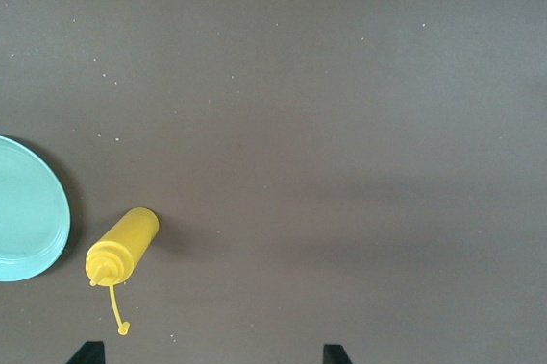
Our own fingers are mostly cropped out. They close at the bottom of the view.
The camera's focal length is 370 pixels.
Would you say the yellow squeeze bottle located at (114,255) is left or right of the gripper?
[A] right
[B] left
B

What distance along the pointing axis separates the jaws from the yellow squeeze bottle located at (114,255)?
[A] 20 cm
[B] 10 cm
A

